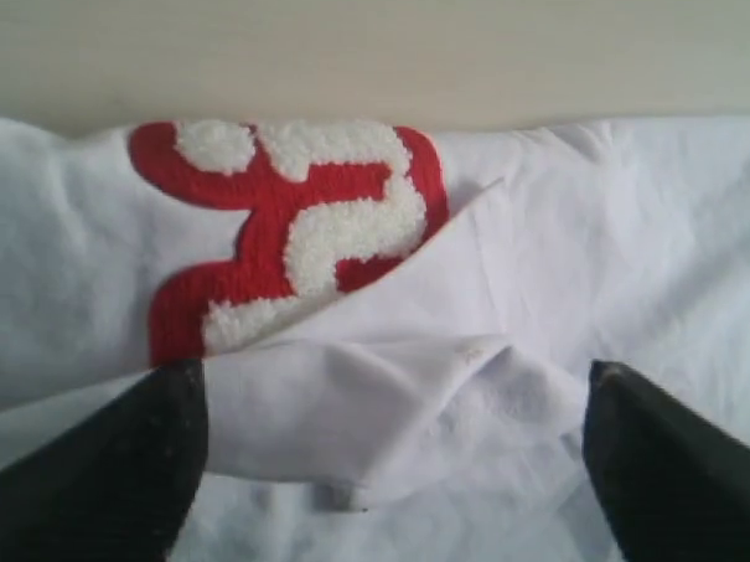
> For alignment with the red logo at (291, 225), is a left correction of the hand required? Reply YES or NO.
YES.
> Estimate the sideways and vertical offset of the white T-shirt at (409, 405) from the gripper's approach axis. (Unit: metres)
The in-plane displacement from the gripper axis to the white T-shirt at (409, 405) amounts to 0.002 metres right and 0.025 metres down.
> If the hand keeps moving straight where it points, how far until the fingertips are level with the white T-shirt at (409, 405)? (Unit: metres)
Along the gripper's pointing direction, the white T-shirt at (409, 405) lies ahead of the fingertips by 0.036 metres.
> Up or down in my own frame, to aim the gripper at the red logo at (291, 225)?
For pointing at the red logo at (291, 225), the required vertical shift in the gripper's own frame is up.
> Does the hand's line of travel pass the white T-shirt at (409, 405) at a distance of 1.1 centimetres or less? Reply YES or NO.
NO.
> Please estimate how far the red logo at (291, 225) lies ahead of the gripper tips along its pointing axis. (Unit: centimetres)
Ignoring sideways offset, the red logo at (291, 225) is ahead of the fingertips along the gripper's pointing direction by 4.9 centimetres.
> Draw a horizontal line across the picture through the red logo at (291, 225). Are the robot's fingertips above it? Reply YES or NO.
NO.
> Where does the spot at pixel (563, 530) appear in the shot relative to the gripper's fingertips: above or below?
In the shot, the spot at pixel (563, 530) is below the gripper's fingertips.
